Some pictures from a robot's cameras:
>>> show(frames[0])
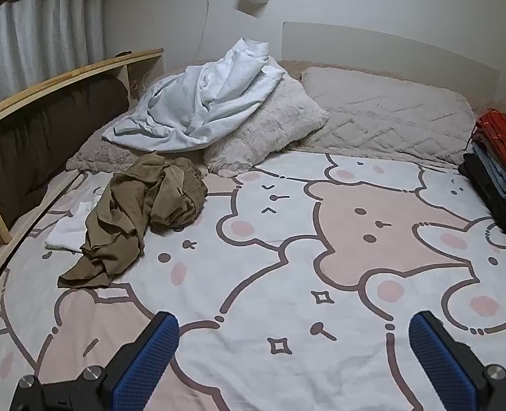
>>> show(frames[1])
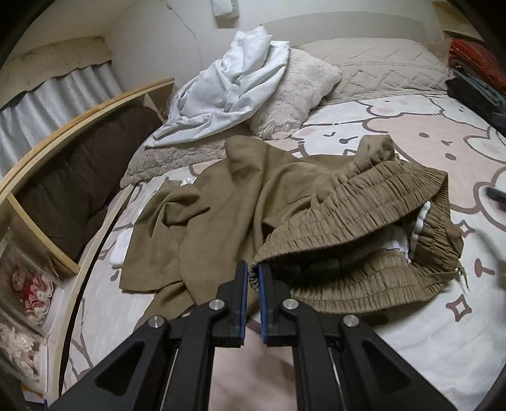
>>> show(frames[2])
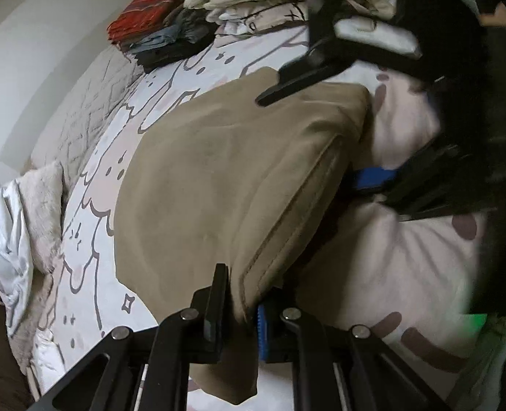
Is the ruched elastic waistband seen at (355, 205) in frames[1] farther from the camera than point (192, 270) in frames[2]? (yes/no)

No.

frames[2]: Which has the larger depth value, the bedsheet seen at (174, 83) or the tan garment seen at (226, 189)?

bedsheet

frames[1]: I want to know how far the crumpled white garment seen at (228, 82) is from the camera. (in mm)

421

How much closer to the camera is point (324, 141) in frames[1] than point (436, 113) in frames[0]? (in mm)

360

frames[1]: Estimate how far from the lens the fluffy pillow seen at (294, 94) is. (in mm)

426

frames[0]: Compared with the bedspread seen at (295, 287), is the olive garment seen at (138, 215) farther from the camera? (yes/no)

Yes.

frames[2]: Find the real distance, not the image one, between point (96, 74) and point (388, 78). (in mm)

925

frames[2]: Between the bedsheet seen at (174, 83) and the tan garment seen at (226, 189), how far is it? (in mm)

408

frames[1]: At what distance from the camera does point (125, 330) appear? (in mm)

182

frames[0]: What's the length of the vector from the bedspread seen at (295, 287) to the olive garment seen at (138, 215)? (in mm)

290

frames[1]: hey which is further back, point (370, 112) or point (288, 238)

point (370, 112)

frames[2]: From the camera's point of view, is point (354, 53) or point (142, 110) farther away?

point (142, 110)

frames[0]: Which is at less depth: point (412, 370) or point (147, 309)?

point (412, 370)

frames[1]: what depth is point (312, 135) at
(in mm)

404

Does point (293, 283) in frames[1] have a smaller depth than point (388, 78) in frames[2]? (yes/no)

Yes.

